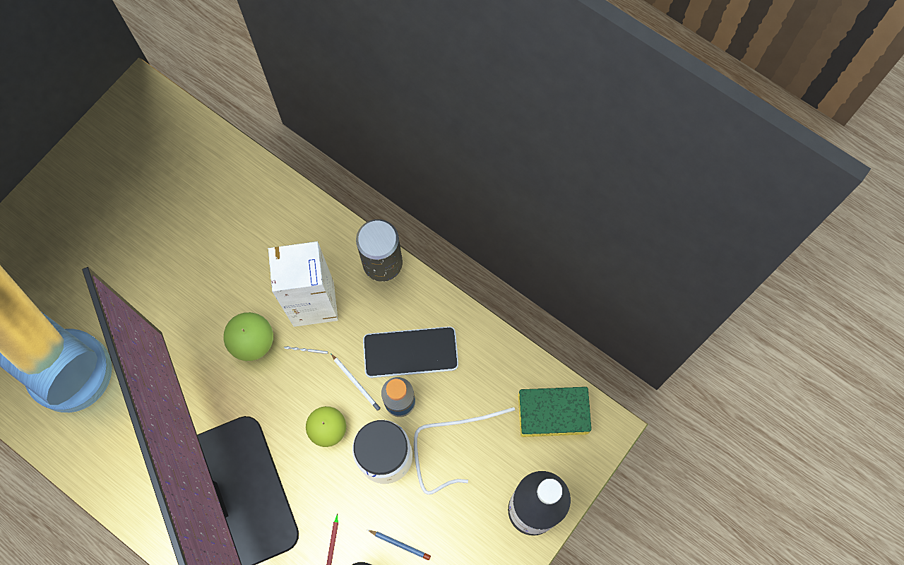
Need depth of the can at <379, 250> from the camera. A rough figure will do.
about 153 cm
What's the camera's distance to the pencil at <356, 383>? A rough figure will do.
about 159 cm
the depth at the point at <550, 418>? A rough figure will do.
about 154 cm
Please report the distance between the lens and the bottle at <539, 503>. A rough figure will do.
about 129 cm
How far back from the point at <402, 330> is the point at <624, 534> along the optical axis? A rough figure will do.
about 57 cm
